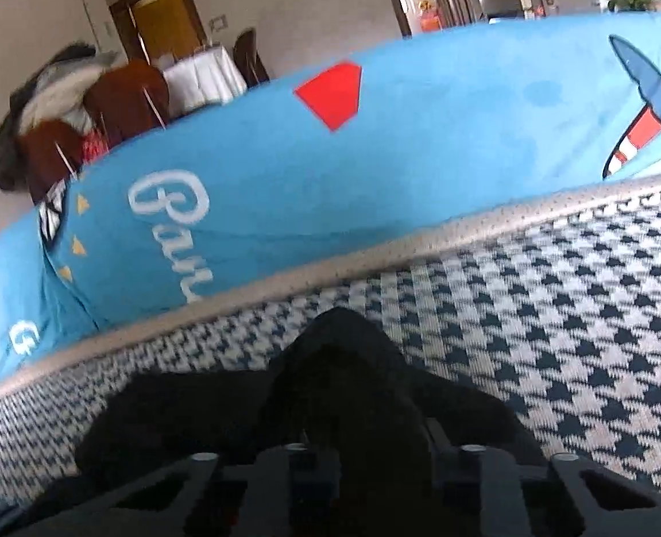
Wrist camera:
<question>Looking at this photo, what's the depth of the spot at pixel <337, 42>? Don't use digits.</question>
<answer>three hundred fifty-seven centimetres</answer>
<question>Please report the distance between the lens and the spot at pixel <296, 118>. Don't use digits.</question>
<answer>thirty-five centimetres</answer>
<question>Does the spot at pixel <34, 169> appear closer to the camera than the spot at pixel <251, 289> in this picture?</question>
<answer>no</answer>
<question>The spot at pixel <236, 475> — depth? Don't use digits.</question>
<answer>eight centimetres</answer>
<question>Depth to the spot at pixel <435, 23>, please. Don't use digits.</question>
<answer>three hundred eighty-five centimetres</answer>
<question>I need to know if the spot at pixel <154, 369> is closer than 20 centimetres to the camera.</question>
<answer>no</answer>
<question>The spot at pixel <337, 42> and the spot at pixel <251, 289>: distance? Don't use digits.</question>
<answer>three hundred eighty-three centimetres</answer>
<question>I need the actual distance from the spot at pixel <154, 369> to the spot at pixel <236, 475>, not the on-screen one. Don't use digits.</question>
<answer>thirty centimetres</answer>
